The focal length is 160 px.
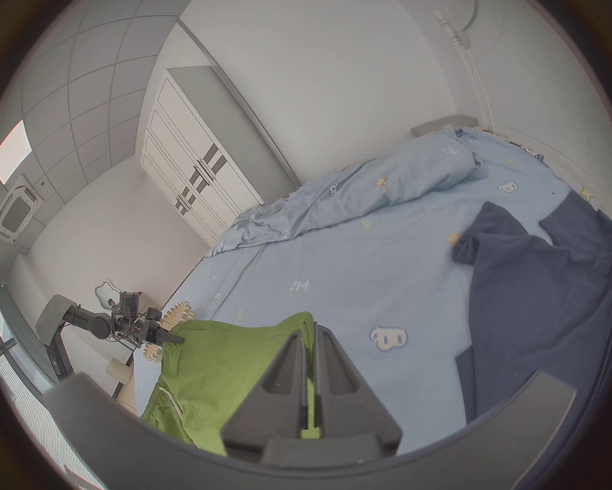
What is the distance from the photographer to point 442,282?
20.1 centimetres

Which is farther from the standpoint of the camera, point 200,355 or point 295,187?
point 295,187

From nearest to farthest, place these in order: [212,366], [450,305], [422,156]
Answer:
[450,305] → [212,366] → [422,156]

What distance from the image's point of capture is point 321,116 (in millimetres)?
1134

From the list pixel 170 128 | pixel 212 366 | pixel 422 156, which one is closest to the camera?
pixel 212 366

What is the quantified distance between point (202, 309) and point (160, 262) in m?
2.659

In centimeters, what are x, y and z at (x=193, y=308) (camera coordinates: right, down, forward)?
(-49.6, 28.0, 62.5)

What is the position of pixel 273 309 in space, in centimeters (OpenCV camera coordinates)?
(-7.4, 15.0, 37.0)

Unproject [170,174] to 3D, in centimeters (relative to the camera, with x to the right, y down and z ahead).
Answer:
(-156.4, -82.6, 149.4)

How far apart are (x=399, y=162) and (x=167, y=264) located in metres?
3.307

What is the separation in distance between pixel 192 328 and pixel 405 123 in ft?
5.292

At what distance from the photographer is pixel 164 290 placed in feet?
7.982

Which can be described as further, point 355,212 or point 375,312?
point 355,212

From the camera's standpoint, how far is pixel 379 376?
0.164 metres

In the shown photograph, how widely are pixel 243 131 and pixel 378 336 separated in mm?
1677

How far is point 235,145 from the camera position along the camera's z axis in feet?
3.830

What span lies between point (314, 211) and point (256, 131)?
1.372 m

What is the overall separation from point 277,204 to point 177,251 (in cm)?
236.7

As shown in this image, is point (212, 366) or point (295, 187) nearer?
point (212, 366)

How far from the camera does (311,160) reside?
144.3cm

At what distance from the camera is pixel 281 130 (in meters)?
1.321

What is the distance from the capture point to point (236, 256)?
805mm

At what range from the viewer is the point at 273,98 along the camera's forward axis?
1124 mm
